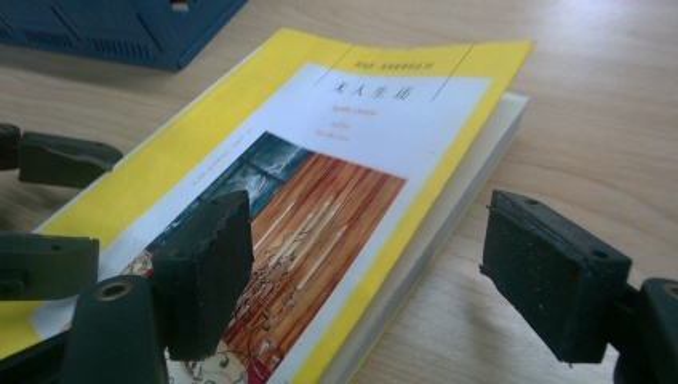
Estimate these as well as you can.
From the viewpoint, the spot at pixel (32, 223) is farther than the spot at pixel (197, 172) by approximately 2.3 centimetres.
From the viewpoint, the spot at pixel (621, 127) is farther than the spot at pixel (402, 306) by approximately 2.4 centimetres.
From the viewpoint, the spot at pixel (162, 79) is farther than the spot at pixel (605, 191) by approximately 9.6 centimetres.
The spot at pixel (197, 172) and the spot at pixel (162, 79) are 11.4 centimetres apart.
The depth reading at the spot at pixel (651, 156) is 13.8 centimetres.
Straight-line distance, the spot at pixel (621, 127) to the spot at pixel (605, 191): 3.6 centimetres.
